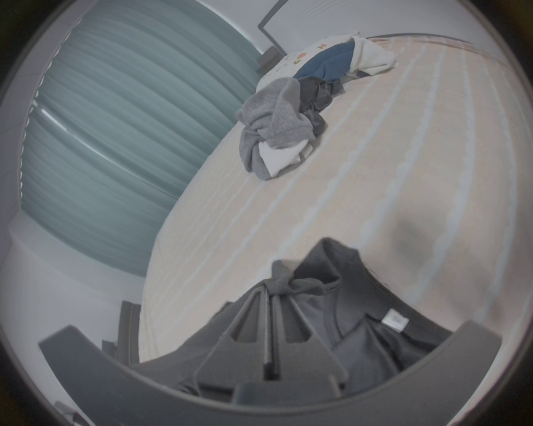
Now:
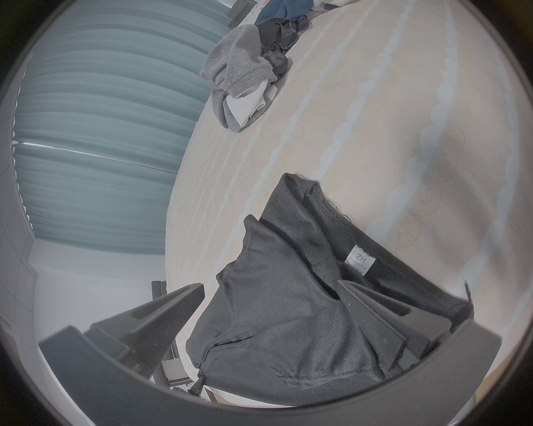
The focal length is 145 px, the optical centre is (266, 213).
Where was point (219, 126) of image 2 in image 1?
[240, 168]
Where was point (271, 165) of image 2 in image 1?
[305, 224]
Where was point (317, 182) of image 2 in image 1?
[357, 251]
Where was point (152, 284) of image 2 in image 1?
[122, 304]
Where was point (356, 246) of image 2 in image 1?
[391, 309]
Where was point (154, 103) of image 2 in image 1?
[173, 125]
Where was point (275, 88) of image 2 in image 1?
[310, 147]
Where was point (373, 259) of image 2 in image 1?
[407, 320]
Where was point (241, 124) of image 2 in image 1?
[271, 174]
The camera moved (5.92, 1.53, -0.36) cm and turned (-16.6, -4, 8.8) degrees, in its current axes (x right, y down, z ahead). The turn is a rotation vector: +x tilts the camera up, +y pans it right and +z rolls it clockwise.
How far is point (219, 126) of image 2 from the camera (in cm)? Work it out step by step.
Match in image 1: (240, 168)
Lens distortion: too large to triangulate
Estimated depth ≈ 41.4 cm
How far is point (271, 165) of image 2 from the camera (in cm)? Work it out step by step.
Match in image 1: (305, 224)
Lens distortion: small
Without the rotation = (305, 224) rotated by (16.6, 4, -8.8) degrees = (315, 174)
Parallax in x = 315 - 271 = 44 px
Pixels from centre = 315 - 266 = 49 px
Depth = (focal length · move right - pixels from centre · move ahead) / parallax = (145 · 5.92 - 49 · (-0.36)) / 44 = (858.4 - (-17.64)) / 44 = 876.04 / 44 = 19.9 cm
